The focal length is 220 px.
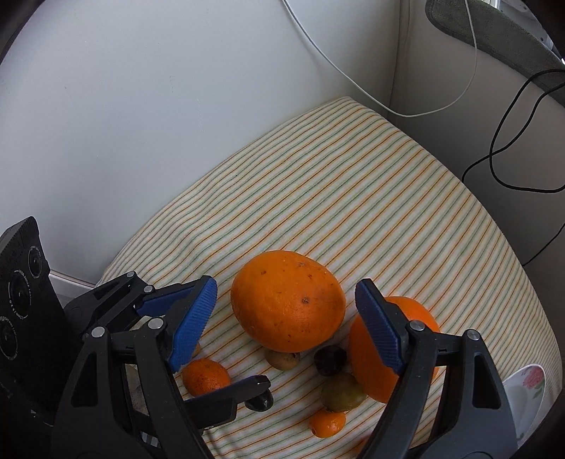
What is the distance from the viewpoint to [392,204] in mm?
168

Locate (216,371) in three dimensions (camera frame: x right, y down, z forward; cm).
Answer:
(-5.1, 11.1, 13.0)

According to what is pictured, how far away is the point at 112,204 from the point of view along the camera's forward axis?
6.85 inches

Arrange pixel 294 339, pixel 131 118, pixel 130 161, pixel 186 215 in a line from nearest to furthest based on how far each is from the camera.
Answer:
1. pixel 294 339
2. pixel 131 118
3. pixel 130 161
4. pixel 186 215

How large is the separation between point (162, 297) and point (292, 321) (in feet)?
0.258

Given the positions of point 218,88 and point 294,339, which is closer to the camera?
point 294,339

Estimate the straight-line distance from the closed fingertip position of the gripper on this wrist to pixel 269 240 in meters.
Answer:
0.054

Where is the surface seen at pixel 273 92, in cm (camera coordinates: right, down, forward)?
(-1.2, -14.1, 20.1)

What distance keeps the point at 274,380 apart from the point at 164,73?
252mm

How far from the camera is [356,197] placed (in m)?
0.177

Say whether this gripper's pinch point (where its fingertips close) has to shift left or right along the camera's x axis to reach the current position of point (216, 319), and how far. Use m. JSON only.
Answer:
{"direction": "left", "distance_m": 0.055}

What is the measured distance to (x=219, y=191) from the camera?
0.208 m

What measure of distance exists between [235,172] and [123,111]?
0.129m

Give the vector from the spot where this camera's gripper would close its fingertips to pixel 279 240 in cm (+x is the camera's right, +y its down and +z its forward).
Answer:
(-0.4, -2.3, 4.5)

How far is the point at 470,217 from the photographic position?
0.146m

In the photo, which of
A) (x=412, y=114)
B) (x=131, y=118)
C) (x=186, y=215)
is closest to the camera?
(x=131, y=118)

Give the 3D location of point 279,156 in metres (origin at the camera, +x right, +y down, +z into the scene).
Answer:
(-0.004, -0.068, 0.211)

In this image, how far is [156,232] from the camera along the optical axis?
0.202 meters

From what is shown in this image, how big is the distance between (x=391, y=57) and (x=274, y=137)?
24.8 cm

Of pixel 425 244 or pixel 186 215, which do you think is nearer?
pixel 425 244

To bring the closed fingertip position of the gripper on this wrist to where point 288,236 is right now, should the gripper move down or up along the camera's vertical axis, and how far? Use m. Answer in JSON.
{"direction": "up", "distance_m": 0.027}

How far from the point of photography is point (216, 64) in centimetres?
14.4

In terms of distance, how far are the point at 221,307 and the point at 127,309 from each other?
76 millimetres

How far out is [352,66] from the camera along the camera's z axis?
22.2 cm

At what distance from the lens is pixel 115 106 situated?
0.375ft

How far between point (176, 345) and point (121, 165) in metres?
0.177

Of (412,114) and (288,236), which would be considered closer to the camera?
(288,236)
